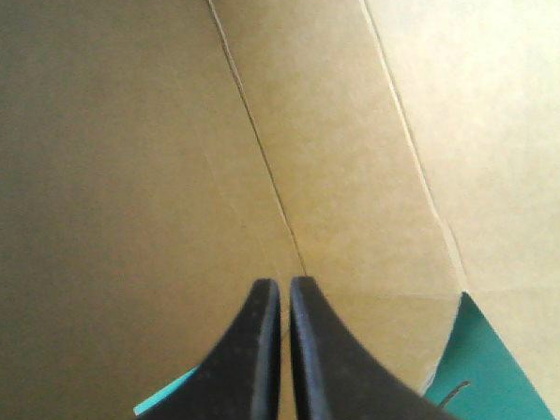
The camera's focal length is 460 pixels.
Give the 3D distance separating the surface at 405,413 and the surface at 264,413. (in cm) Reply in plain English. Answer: Straight-line distance, the surface at 405,413 to the surface at 264,413: 1.9 centimetres.
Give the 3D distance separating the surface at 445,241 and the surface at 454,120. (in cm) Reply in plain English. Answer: Straight-line distance, the surface at 445,241 to the surface at 454,120: 6.2 centimetres.
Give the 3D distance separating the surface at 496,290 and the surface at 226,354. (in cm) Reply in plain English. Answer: Straight-line distance, the surface at 496,290 to the surface at 226,354: 18.5 centimetres.
